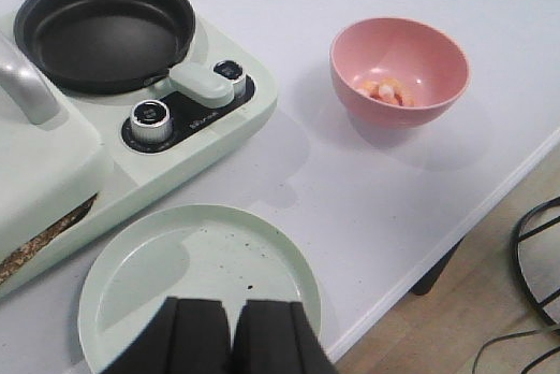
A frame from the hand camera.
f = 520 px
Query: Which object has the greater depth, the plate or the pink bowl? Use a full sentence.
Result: Of the plate and the pink bowl, the more remote from the camera is the pink bowl.
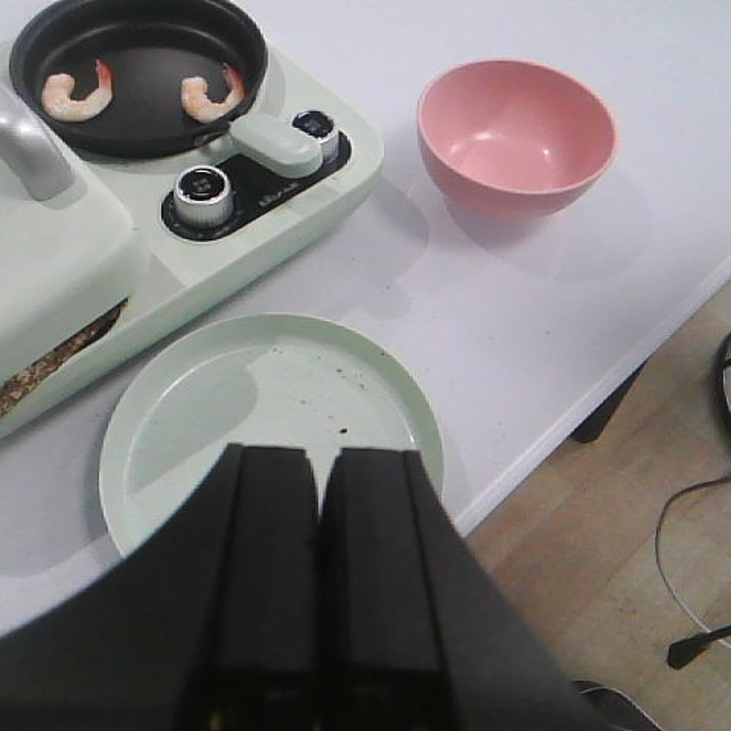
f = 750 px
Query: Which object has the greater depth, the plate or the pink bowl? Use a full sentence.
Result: Of the plate and the pink bowl, the more remote from the camera is the pink bowl.
